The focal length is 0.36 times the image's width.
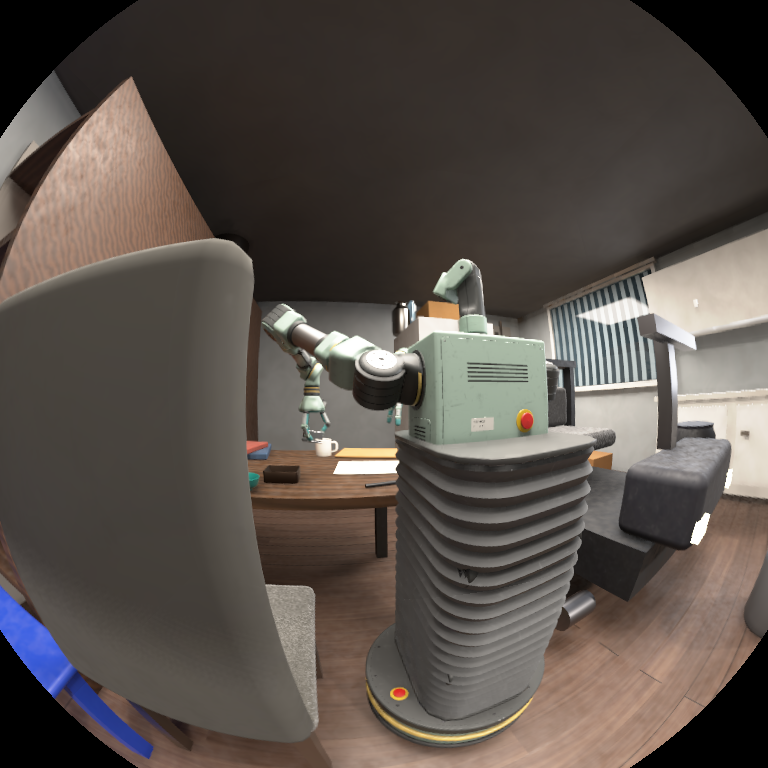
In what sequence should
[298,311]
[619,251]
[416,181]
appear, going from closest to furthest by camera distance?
1. [416,181]
2. [619,251]
3. [298,311]

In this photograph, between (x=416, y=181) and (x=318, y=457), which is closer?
(x=318, y=457)

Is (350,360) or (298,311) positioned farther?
(298,311)

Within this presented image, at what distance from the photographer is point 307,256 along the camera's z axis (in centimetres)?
281.7

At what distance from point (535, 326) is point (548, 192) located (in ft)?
11.02

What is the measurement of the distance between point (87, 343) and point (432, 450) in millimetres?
457

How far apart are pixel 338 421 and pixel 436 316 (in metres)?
2.30

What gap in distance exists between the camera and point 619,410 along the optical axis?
2756 millimetres

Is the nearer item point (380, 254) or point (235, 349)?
point (235, 349)

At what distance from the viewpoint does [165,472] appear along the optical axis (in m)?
0.15

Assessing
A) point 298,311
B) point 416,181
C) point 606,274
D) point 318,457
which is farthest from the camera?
point 298,311

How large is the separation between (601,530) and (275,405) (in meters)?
4.17

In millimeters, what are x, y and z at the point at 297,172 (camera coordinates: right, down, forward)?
(-631, -1542, 1519)

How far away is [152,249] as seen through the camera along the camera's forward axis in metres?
0.17

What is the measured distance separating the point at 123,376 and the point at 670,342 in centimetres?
156.7

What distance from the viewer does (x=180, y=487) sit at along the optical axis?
0.15 metres

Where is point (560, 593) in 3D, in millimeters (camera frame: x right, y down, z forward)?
(337, 400, 338)

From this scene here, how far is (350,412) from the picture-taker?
4265mm

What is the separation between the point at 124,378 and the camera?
0.15 meters

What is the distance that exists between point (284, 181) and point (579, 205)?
2461 millimetres

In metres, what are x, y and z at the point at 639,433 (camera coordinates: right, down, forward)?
(3.270, 0.633, 2.396)

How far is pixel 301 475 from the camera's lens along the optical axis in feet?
3.36

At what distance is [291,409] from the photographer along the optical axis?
408.1cm
